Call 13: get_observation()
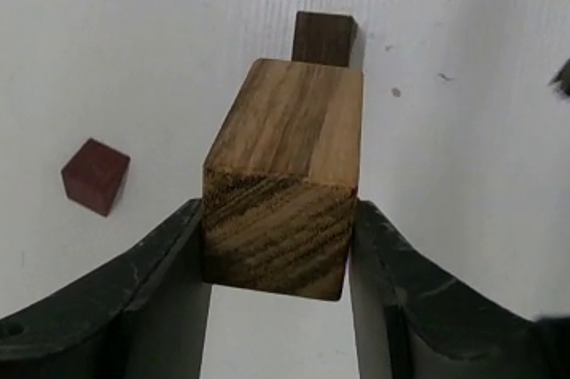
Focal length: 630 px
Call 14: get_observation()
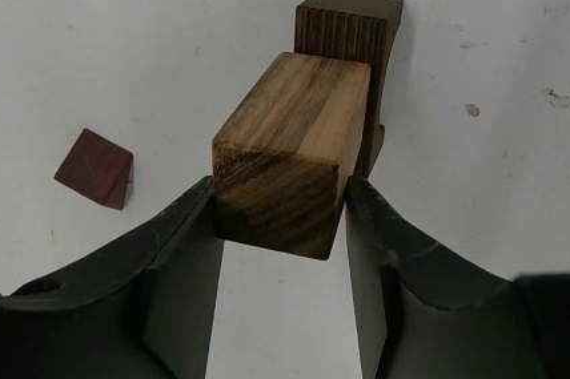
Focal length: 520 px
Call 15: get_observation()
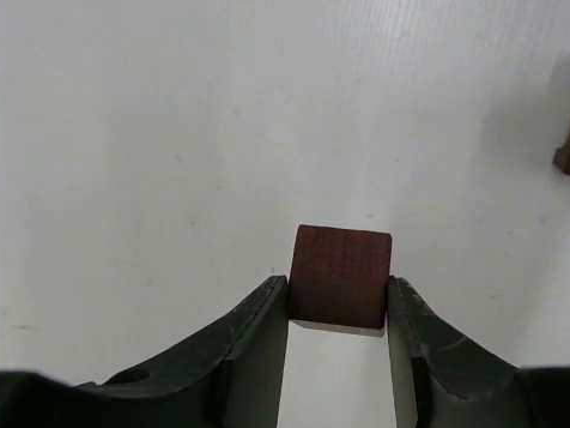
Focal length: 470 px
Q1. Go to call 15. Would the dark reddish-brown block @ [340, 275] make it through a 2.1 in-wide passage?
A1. Yes

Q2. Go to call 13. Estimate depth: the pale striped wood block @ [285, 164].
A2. The distance from the camera to the pale striped wood block @ [285, 164] is 4.9 in.

